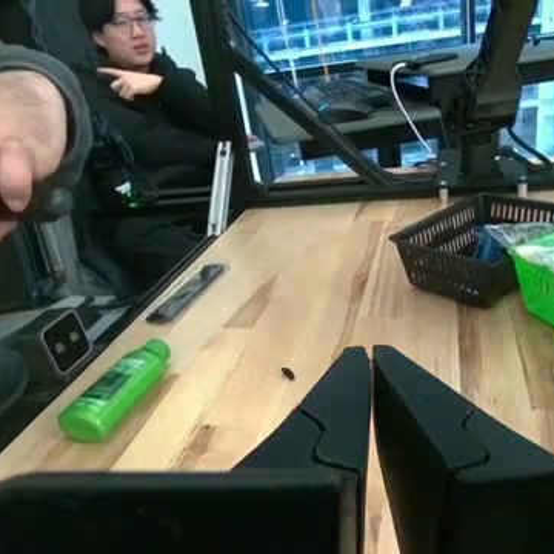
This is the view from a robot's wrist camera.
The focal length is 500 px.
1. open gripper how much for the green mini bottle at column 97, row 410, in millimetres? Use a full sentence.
The breadth of the green mini bottle at column 97, row 410 is about 33 millimetres.
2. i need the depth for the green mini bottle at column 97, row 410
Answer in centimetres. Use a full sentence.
The camera sees the green mini bottle at column 97, row 410 at a depth of 34.4 centimetres.
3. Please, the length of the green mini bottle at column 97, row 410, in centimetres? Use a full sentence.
The longest measurement of the green mini bottle at column 97, row 410 is around 9.5 centimetres.
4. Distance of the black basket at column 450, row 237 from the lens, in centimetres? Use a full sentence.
The camera is separated from the black basket at column 450, row 237 by 53.3 centimetres.
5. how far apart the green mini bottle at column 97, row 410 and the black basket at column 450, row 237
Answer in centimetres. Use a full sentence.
A straight line from the green mini bottle at column 97, row 410 to the black basket at column 450, row 237 would be 37.0 centimetres long.
